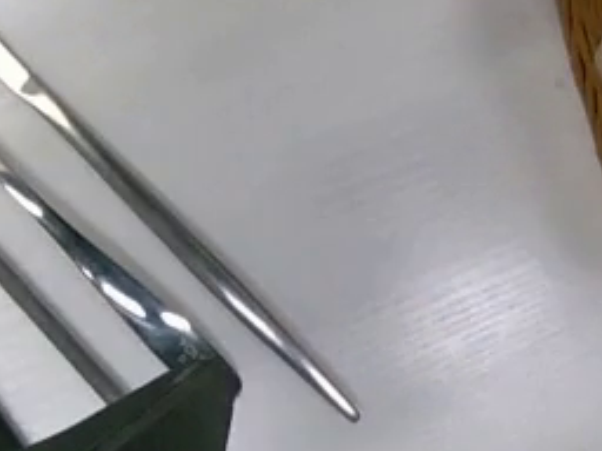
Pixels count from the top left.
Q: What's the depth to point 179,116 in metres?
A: 0.275 m.
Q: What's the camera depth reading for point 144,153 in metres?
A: 0.274 m.
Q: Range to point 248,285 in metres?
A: 0.287 m.
